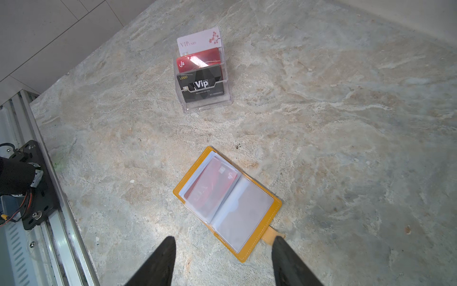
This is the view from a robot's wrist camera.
Between the pale vip card at pixel (205, 40) and the card holder at pixel (237, 207), which is tinier in actual size?
[a] the card holder
[b] the pale vip card
-> b
Looking at the picture, is the dark red card at pixel (207, 58) down or up from the card holder at pixel (237, 207)? Just say which.
[a] down
[b] up
-> b
Which way, up or down in the image, would the black vip card at pixel (200, 79) have to slide to end up at the card holder at pixel (237, 207)?
[a] down
[b] up
-> a
Taking the pale vip card at pixel (205, 40) as the starting point, is the card holder at pixel (237, 207) up or down in the frame?
[a] up
[b] down
-> b
